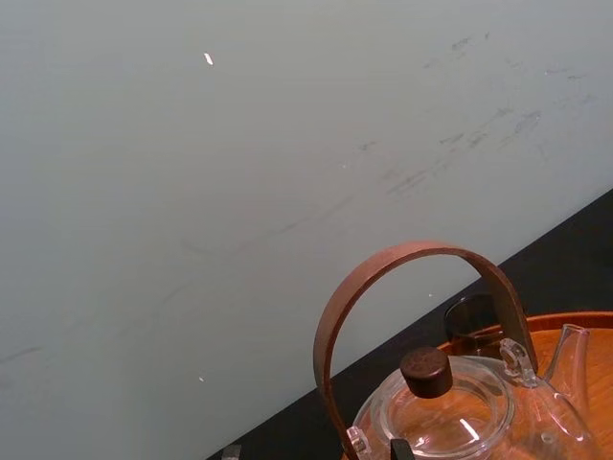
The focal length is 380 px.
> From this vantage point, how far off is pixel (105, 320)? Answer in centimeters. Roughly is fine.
37 cm.
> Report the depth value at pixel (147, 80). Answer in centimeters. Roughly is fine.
That's 34 cm.
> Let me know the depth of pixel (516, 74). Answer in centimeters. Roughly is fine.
44 cm or so.
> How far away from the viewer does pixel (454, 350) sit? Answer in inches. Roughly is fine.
Maybe 12 in.
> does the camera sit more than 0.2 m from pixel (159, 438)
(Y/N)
Y
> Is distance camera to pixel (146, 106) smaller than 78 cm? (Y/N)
Y
